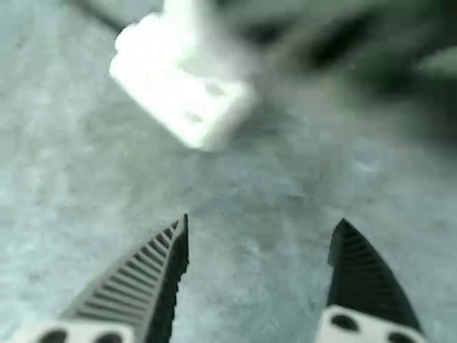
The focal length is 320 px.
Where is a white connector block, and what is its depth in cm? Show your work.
Location: (201, 106)
Opposite edges: (129, 26), (233, 130)
Size in the image = √((233 − 129)² + (130 − 26)²) = 147 px
Physical size ≈ 4.9 cm
Distance = focal length × physical size / size in the image = 320 × 4.9 / 147 = 10.7 cm
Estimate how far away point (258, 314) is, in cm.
12.8
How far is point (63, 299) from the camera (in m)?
0.13
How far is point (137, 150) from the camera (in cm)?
11.7
